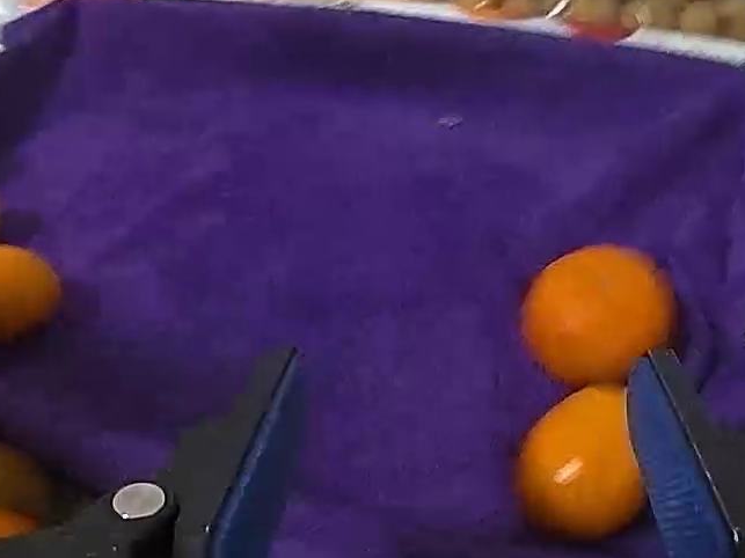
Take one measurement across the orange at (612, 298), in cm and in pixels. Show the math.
Actual span ≈ 4.0 cm
Endpoints: (540, 364), (652, 262)
Apparent span = √((652 − 540)² + (364 − 262)²) = 151 px
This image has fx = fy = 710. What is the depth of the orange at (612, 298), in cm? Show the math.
Distance from the camera = focal length × actual span ÷ apparent span = 710 × 4.0 ÷ 151 = 18.8 cm
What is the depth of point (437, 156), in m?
0.266
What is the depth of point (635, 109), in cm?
26.2
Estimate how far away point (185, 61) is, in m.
0.300
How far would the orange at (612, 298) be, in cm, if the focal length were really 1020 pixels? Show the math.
Distance from the camera = focal length × actual span ÷ apparent span = 1020 × 4.0 ÷ 151 = 27.0 cm
